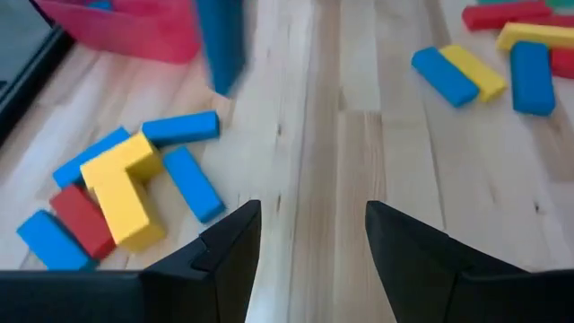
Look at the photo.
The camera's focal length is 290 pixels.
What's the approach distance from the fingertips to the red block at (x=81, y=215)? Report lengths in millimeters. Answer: approximately 124 millimeters
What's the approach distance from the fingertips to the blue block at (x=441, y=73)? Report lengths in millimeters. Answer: approximately 222 millimeters
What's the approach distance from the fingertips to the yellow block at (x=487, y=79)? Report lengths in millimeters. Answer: approximately 209 millimeters
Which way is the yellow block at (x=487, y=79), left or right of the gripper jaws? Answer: right
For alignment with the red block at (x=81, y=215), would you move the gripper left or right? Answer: left
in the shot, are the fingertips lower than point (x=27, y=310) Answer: no
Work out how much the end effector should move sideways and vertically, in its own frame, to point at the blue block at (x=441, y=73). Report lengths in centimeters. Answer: right by 14.9 centimeters, then up by 4.2 centimeters
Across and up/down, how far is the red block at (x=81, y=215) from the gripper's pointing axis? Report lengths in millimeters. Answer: left by 193 millimeters, then down by 73 millimeters
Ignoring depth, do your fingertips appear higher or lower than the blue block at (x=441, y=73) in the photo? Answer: lower
